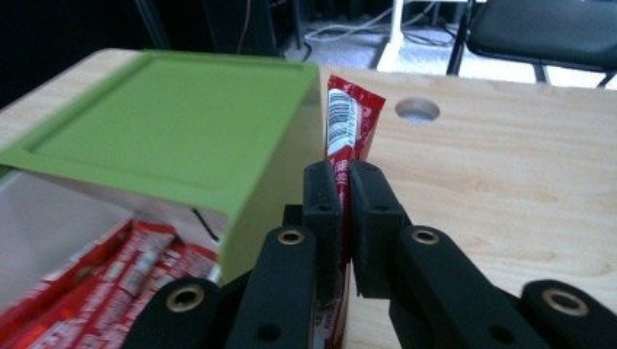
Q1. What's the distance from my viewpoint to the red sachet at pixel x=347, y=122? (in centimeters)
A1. The camera is 12.7 cm from the red sachet at pixel x=347, y=122.

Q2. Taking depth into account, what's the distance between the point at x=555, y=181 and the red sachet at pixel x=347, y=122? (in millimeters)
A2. It comes to 252 mm.

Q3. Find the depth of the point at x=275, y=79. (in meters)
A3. About 0.192 m from the camera.

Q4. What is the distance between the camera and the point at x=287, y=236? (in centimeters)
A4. 7.3 cm from the camera.

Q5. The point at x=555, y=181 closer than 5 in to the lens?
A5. No

